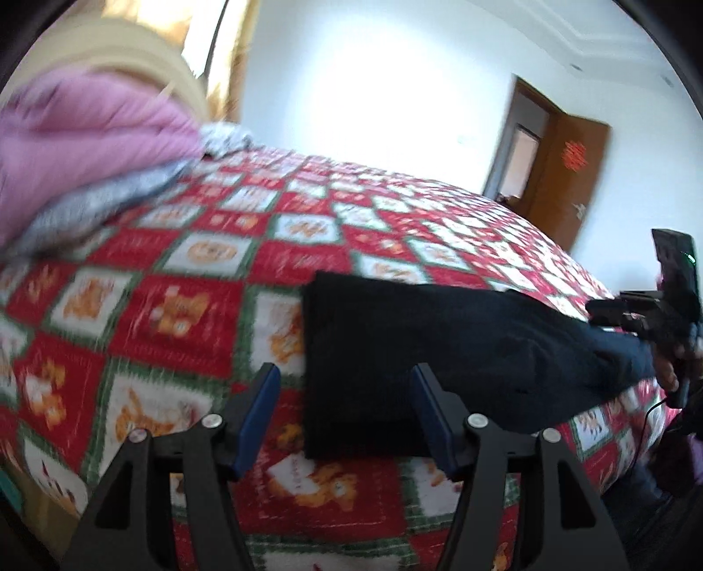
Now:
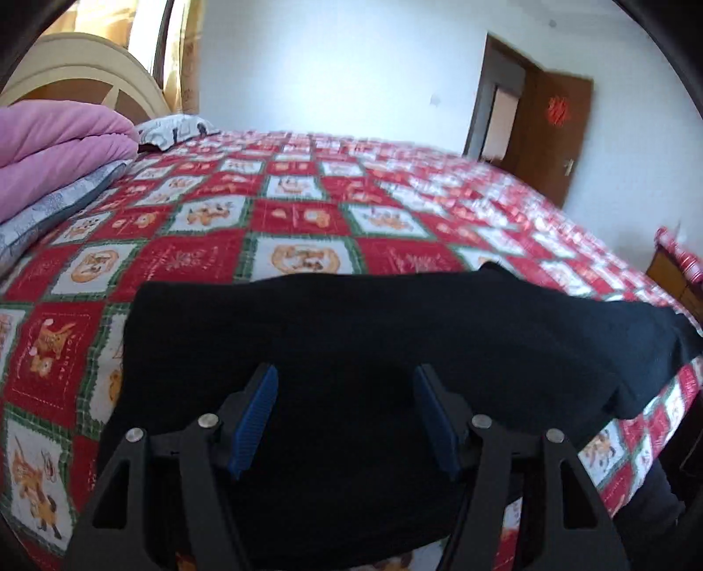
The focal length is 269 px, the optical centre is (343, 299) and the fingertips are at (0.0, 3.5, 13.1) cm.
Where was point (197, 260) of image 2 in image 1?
[319, 263]
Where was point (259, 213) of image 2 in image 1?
[348, 235]
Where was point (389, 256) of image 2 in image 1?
[447, 280]
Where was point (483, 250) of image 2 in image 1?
[506, 283]
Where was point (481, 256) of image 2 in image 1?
[505, 287]
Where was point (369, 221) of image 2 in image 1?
[428, 253]
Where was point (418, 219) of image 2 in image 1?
[459, 255]
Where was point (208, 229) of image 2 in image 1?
[312, 241]
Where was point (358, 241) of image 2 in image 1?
[426, 268]
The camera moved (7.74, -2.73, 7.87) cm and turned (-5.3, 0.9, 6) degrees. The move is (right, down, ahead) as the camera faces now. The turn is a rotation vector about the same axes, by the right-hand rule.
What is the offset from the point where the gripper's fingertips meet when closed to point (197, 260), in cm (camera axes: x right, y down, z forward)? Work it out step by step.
Match in image 1: (319, 263)
Lens distortion: too large to triangulate
Depth by eye ~ 18.1 cm
Right of the camera ~ -11.1 cm
Down from the camera ~ -3.0 cm
From the fingertips = (right, down, depth) - fingertips = (-11.1, -3.0, 18.1) - (0.0, 3.5, 13.1) = (-11.1, -6.5, 5.0) cm
Between the fingers? no
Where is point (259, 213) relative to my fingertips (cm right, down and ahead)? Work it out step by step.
Match in image 1: (348, 235)
Lens distortion: too large to triangulate
Depth by eye ~ 25.7 cm
Right of the camera ~ -8.7 cm
Down from the camera ~ -8.9 cm
From the fingertips = (right, down, depth) - fingertips = (-8.7, -8.9, 25.7) - (0.0, 3.5, 13.1) = (-8.7, -12.4, 12.6) cm
Between the fingers? no
